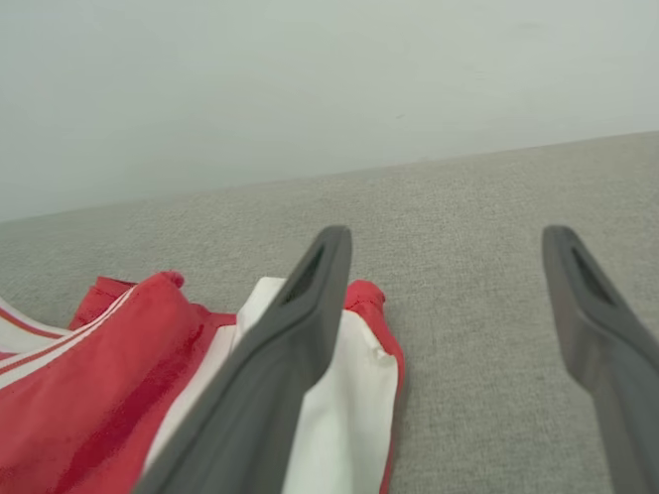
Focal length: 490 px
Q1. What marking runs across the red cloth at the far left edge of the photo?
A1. White stripes

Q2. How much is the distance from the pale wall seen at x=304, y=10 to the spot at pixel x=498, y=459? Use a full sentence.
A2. The estimated distance from the spot at pixel x=498, y=459 to the pale wall seen at x=304, y=10 is 51.2 centimetres.

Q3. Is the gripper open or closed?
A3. Open

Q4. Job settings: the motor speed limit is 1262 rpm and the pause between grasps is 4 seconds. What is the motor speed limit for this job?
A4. The motor speed limit is 1262 rpm.

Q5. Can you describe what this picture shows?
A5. Two dark gripper fingers reach over red and white fabric lying on a grey textured surface, with a pale plain area behind.

